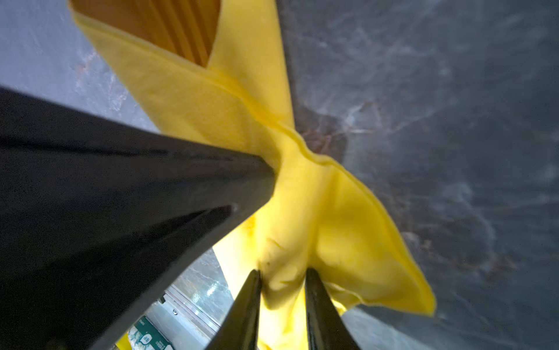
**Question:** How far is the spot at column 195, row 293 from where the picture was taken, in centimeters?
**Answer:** 22.2 cm

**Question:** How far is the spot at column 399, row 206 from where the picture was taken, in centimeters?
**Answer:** 6.0 cm

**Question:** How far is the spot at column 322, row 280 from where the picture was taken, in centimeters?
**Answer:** 8.3 cm

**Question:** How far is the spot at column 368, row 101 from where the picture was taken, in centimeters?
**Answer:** 5.3 cm

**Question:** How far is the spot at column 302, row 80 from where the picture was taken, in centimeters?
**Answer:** 6.0 cm

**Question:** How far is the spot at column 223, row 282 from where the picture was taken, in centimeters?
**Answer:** 16.3 cm

